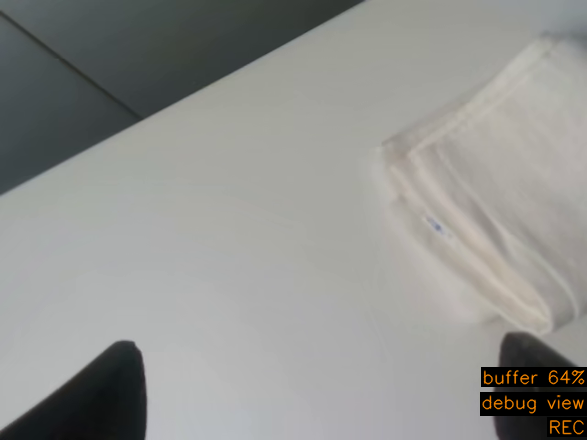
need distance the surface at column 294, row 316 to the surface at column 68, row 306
Approx. 0.192m.
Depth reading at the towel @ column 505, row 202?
Approx. 0.400m.
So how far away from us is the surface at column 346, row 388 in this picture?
Approx. 0.431m.
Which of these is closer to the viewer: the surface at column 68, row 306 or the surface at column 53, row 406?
The surface at column 53, row 406.
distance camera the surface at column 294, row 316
Approx. 0.445m.
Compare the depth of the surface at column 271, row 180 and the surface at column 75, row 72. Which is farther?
The surface at column 75, row 72.
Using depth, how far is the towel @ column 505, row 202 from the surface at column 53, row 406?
Approx. 0.363m.
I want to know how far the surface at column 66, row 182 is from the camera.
Approx. 0.492m.
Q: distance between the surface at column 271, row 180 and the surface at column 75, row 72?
Approx. 0.230m.
